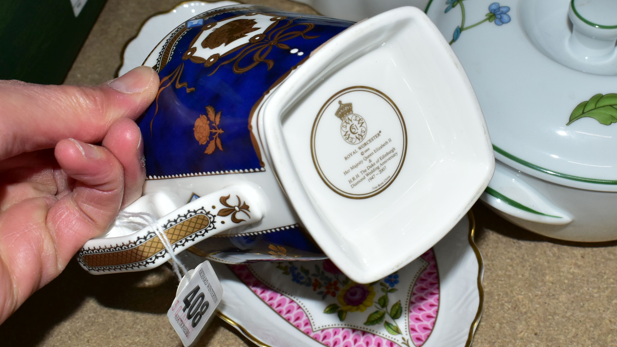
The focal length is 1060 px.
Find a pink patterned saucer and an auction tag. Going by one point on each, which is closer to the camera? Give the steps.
Pink patterned saucer: pixel (364, 315), depth ≈ 52.8 cm
Auction tag: pixel (195, 302), depth ≈ 45.8 cm
Comparison: 45.8 < 52.8
Closer: auction tag
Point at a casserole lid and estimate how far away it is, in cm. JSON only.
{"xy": [601, 63], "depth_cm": 51.1}
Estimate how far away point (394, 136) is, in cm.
43.8
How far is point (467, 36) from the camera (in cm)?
50.5
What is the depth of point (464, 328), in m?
0.51
